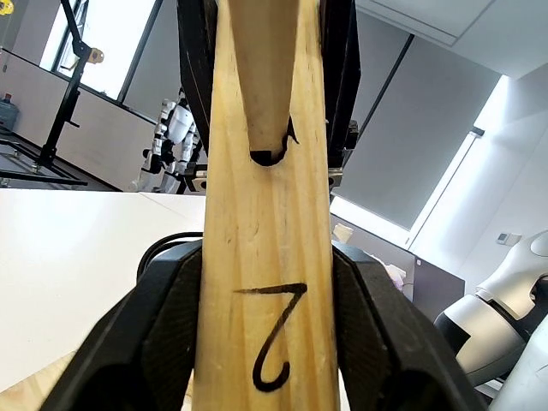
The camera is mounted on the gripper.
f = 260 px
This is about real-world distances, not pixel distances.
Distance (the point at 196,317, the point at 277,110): 6.3 cm.
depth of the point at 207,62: 9.8 cm.
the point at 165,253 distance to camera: 8.1 cm.
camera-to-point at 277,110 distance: 7.2 cm.
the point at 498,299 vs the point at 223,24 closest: The point at 223,24.
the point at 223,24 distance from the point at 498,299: 32.4 cm.
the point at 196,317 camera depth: 7.7 cm.
